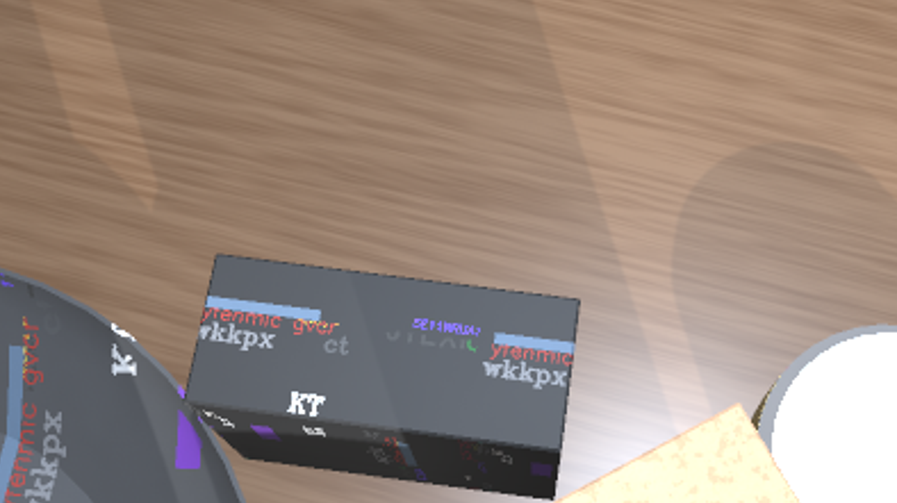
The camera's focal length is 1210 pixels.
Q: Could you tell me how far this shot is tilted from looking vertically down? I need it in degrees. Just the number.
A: 22
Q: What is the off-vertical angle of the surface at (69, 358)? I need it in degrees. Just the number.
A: 55
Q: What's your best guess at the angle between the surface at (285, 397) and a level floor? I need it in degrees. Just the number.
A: 0
